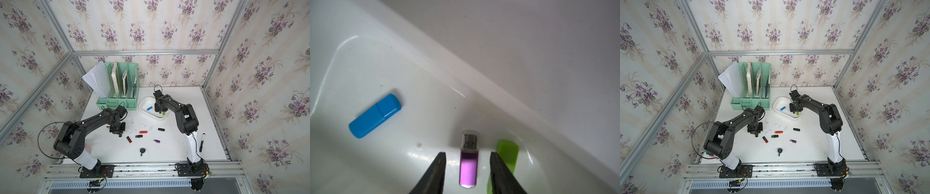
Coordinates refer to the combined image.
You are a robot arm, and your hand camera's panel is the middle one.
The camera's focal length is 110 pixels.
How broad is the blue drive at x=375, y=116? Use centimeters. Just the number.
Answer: 1.8
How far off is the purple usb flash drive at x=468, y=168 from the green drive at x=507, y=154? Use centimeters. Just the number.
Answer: 3.9
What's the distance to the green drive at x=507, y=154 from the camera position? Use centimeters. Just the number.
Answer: 10.1
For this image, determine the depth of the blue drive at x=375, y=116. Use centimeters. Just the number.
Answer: 10.3
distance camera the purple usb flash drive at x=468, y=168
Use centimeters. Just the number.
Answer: 10.2
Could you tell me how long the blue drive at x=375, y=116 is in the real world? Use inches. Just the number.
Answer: 2.1
